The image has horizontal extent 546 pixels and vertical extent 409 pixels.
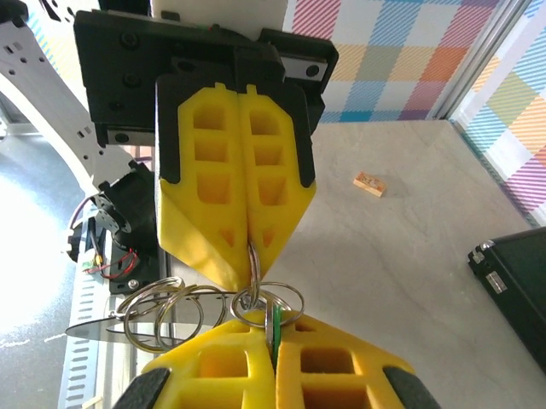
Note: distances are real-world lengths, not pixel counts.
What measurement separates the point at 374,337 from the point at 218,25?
0.489m

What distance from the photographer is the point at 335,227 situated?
2.006 ft

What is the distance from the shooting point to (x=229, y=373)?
7.3 centimetres

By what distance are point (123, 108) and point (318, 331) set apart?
0.111 metres

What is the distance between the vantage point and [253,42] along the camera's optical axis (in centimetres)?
12.7

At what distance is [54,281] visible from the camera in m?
0.486

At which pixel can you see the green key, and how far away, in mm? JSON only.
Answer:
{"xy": [275, 317], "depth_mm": 83}

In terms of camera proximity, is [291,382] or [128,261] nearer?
[291,382]

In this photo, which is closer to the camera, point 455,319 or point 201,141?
point 201,141

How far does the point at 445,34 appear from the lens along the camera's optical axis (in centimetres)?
72.9

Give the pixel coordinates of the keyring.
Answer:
(162, 312)

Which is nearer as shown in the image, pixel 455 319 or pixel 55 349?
pixel 55 349

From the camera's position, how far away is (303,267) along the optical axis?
0.553 m

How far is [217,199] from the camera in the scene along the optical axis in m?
0.106

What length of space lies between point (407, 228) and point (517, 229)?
0.792 feet

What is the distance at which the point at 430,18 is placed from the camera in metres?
0.690

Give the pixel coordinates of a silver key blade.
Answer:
(94, 329)

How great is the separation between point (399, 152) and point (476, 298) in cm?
34.9

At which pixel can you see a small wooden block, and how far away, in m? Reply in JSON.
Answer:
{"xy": [369, 183], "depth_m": 0.671}

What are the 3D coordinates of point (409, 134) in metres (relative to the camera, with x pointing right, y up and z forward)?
(0.340, 0.174, 0.810)

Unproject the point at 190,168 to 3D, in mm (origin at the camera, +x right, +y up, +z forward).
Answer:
(-23, 11, 98)
